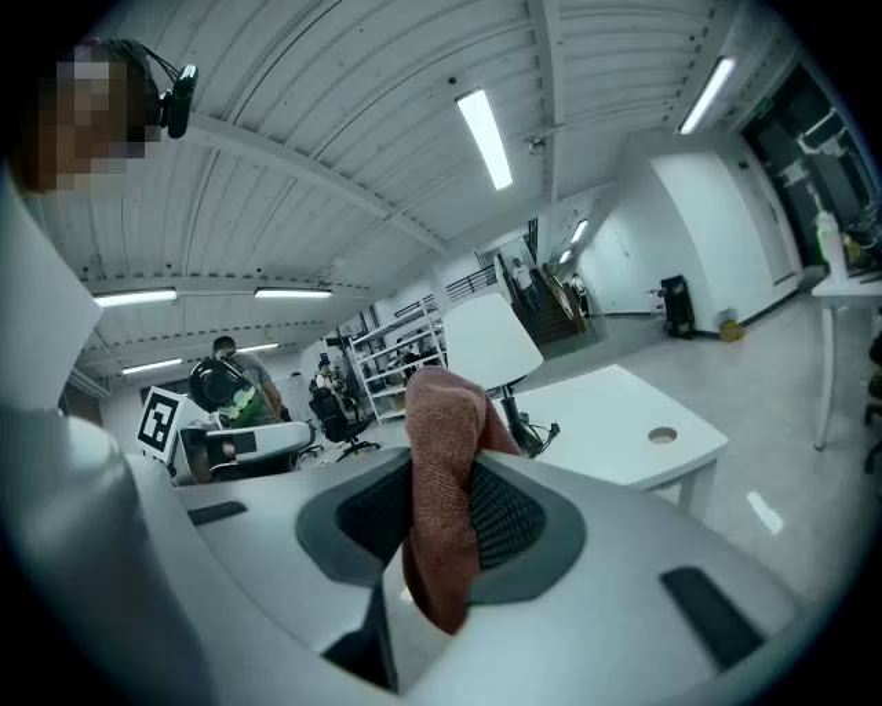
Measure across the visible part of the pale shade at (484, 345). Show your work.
True size ~ 18.3 cm
Edges: (459, 305), (508, 382)
Apparent size = sqrt((508 - 459)**2 + (382 - 305)**2) = 91 px
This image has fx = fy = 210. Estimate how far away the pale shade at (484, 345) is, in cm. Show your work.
Depth = focal length * true size / apparent size = 210 * 18.3 / 91 = 42.2 cm
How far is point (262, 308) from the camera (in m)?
3.119
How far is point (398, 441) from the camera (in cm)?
300.8
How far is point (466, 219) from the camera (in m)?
3.104
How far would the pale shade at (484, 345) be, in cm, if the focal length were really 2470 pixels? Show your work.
Depth = focal length * true size / apparent size = 2470 * 18.3 / 91 = 496.7 cm
